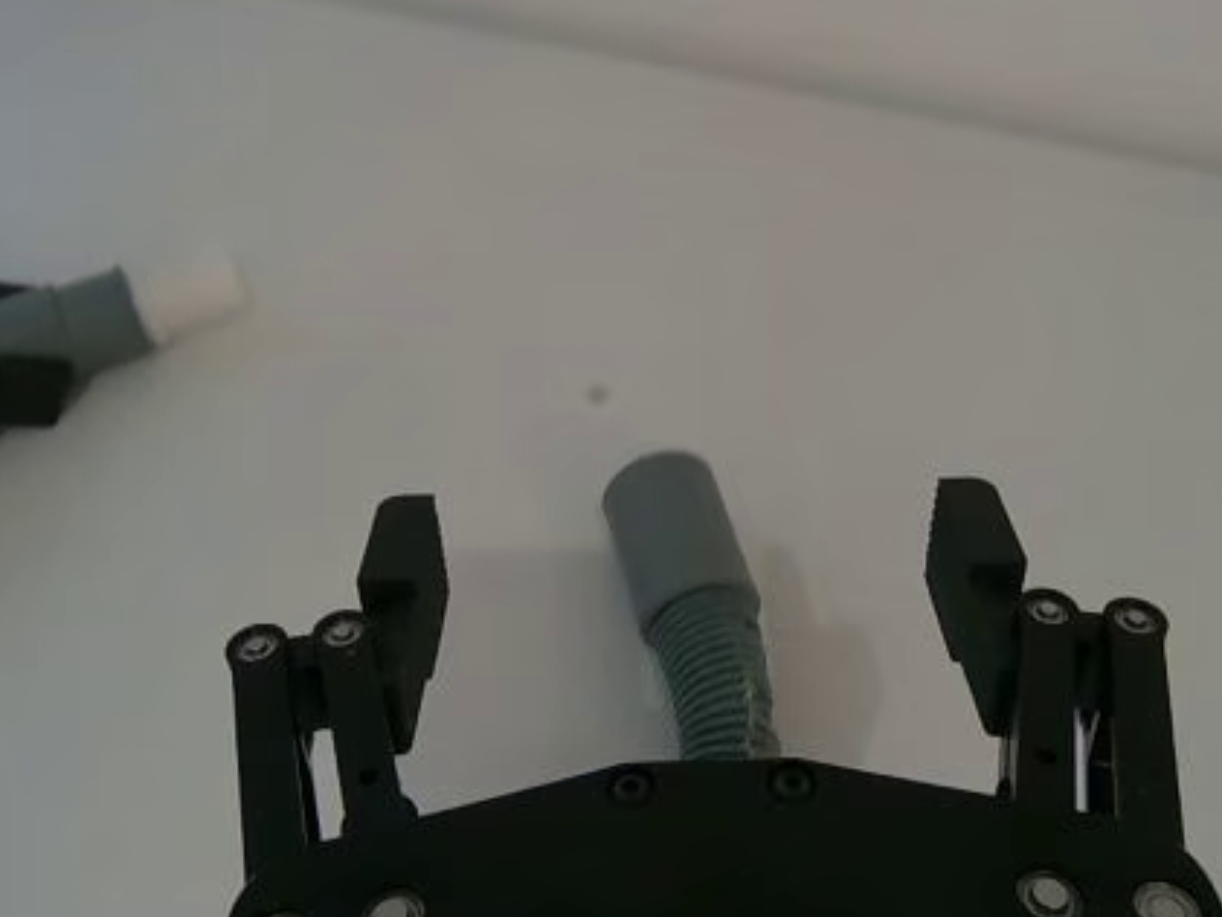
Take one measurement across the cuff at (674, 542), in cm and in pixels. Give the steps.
Physical size ~ 2.6 cm
Endpoints: (618, 561), (728, 525)
Size in pixels = sqrt((728 - 618)**2 + (561 - 525)**2) = 116 px
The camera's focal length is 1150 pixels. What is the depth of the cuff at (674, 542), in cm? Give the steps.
Depth = focal length * physical size / size in pixels = 1150 * 2.6 / 116 = 25.8 cm
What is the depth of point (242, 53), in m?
0.43
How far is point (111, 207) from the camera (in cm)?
37.6
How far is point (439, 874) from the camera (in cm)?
10.7
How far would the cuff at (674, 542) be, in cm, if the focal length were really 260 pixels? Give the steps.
Depth = focal length * physical size / size in pixels = 260 * 2.6 / 116 = 5.8 cm
